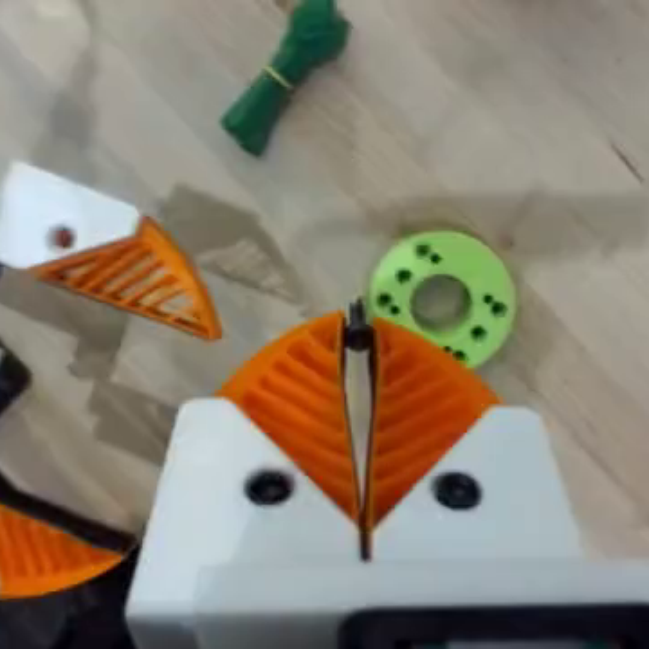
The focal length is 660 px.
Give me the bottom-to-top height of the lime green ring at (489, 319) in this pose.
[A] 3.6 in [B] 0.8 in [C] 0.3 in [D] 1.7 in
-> [B] 0.8 in
